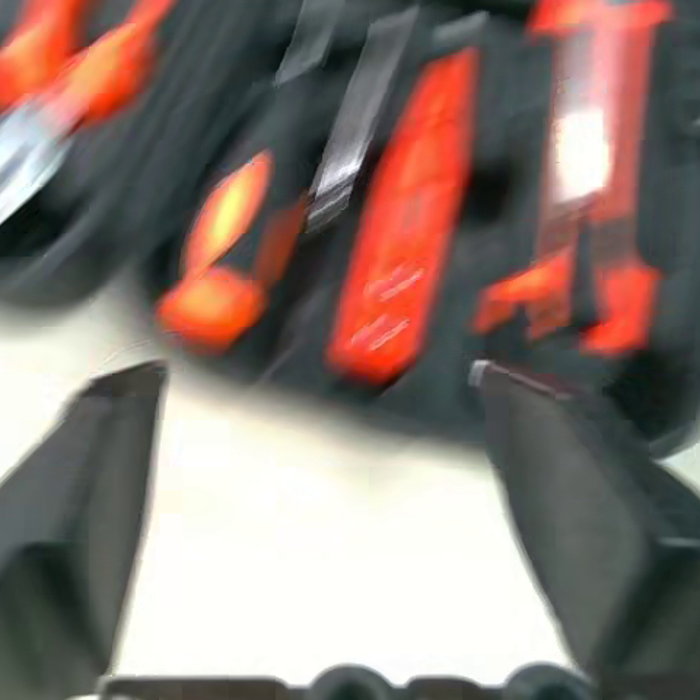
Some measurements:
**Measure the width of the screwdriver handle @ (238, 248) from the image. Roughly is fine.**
3 centimetres.

